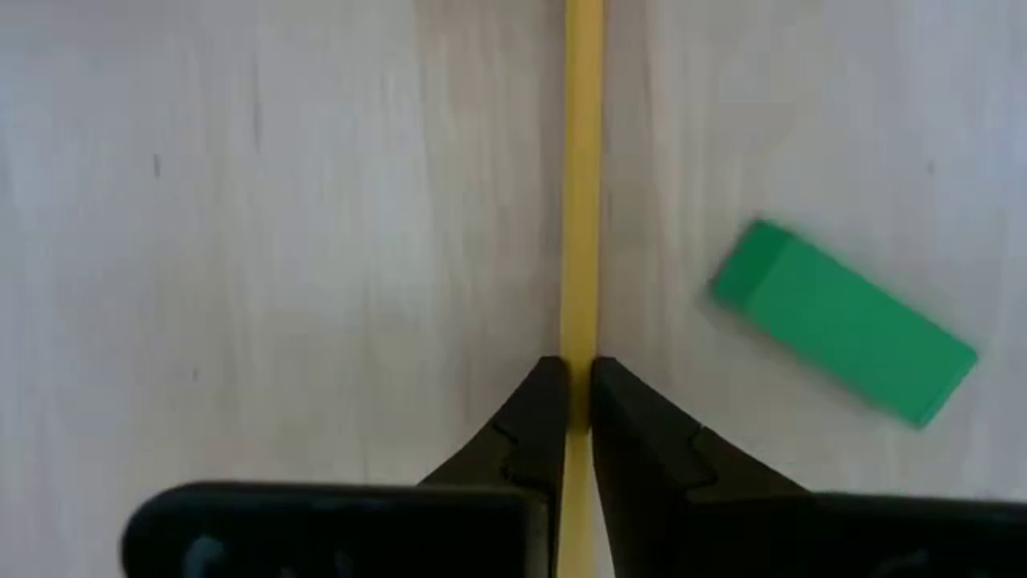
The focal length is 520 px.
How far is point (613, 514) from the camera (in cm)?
7.6
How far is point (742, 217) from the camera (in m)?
0.103
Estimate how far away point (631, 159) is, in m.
0.103
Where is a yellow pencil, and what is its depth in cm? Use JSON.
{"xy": [581, 179], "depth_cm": 10.1}
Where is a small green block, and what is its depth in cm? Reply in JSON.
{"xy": [843, 326], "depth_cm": 10.0}
